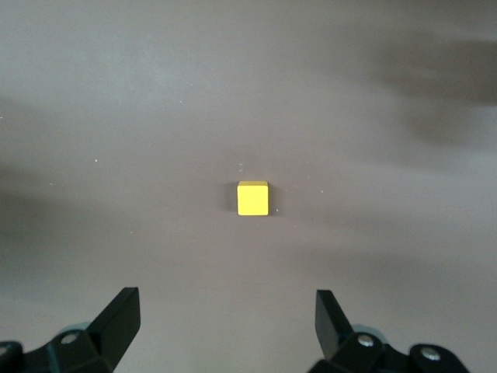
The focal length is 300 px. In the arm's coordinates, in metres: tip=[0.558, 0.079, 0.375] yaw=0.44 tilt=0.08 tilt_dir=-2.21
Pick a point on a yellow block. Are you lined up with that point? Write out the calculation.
Yellow block: pixel (252, 192)
Going straight down, the gripper lands at: (256, 192)
Offset right in the image ~ -0.006 m
Offset up in the image ~ 0.001 m
Image right, in the arm's axes = (cos(yaw), sin(yaw)) = (cos(0.44), sin(0.44)) = (0.905, 0.426)
Image up, in the arm's axes = (-sin(yaw), cos(yaw)) = (-0.426, 0.905)
Move = offset right * image right + offset up * image up = -0.006 * (0.905, 0.426) + 0.001 * (-0.426, 0.905) = (-0.006, -0.002) m
Target = tip + move = (0.558, 0.079) + (-0.006, -0.002) = (0.552, 0.077) m
Length of the move = sqrt((-0.006)**2 + (-0.002)**2) = 0.006 m
Lined up (within 0.02 m)? 0.006 < 0.02, so yes
